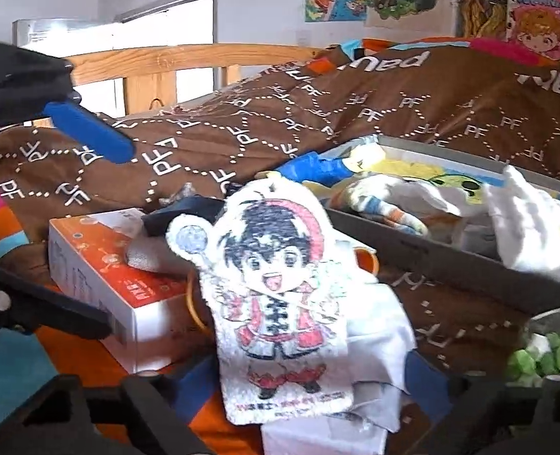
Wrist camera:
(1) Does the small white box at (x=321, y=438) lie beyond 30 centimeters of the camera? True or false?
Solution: false
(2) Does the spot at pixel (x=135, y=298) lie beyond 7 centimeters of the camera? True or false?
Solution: true
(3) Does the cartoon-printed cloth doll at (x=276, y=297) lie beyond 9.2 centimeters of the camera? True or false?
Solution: true
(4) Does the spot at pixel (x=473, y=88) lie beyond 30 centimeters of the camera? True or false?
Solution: true
